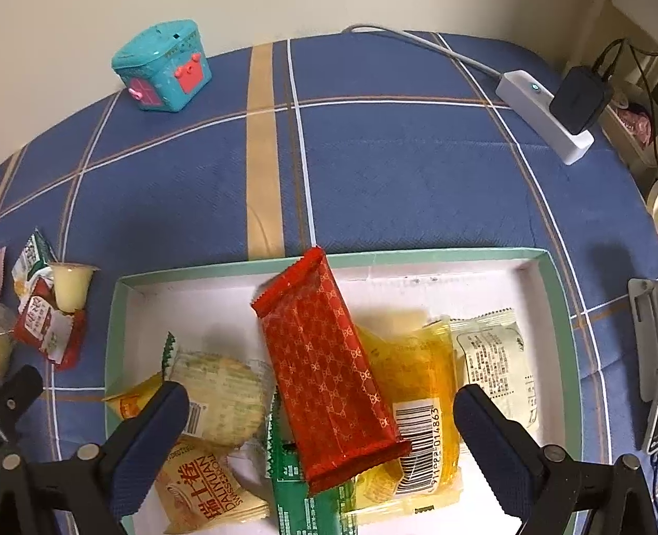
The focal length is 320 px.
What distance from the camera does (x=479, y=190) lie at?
0.229 m

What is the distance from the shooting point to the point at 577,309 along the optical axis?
19.0cm

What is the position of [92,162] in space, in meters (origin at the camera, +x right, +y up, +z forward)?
(-0.253, 0.120, 0.263)

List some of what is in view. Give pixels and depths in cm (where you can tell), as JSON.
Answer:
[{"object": "long red patterned pack", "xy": [327, 376], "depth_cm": 14.3}, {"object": "black plug", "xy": [554, 106], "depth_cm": 22.5}, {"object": "stand", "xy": [642, 340]}]

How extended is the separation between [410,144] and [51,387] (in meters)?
0.367

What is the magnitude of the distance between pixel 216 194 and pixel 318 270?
0.117 metres

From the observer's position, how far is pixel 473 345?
16.7 cm

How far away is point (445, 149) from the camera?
24.4cm

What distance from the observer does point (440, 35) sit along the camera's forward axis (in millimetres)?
331

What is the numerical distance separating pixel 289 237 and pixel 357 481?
15.7 centimetres

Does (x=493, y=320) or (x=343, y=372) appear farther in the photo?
(x=493, y=320)

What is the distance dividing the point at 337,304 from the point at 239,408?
0.071 metres

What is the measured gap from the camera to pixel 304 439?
13.7cm

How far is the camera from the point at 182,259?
213mm

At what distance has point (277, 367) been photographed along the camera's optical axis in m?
0.164

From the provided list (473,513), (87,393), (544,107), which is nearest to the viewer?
(473,513)

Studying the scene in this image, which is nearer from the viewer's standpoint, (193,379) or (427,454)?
(427,454)

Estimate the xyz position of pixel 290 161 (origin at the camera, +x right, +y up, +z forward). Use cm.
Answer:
(-2.9, 8.3, 24.0)
